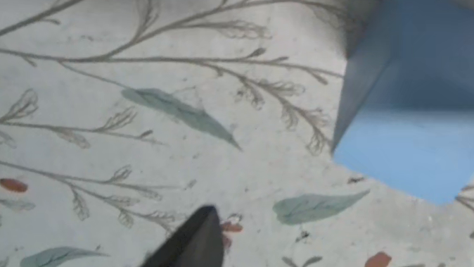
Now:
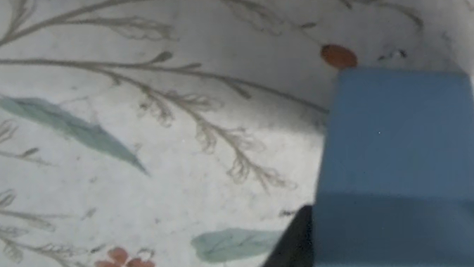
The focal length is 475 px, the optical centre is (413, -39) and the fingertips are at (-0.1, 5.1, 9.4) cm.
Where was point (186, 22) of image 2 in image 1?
[278, 24]
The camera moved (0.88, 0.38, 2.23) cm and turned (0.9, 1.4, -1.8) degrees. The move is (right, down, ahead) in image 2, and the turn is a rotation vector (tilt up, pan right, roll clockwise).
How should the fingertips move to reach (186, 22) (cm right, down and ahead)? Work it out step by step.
In image 1: (278, 24)
Lens distortion: small
Without the rotation = (278, 24) rotated by (-0.9, -1.4, 1.8) degrees = (263, 28)
Shift in x = 263 - 186 = 77 px
Pixels from centre = 263 - 413 = -150 px
Depth = (focal length · move right - pixels from centre · move ahead) / shift = (475 · 0.88 - (-150) · 2.23) / 77 = (418 - (-334.5)) / 77 = 752.5 / 77 = 9.8 cm
Right of the camera = (x - centre x) · depth / focal length = (186 - 413) · 9.8 / 475 = -4.7 cm
Down from the camera = (y - centre y) · depth / focal length = (22 - (-39)) · 9.8 / 475 = 1.3 cm
From the fingertips = (right, down, depth) - fingertips = (-4.7, 1.3, 9.8) - (-0.1, 5.1, 9.4) = (-4.6, -3.8, 0.4) cm
Is that point where the fingertips would close? no
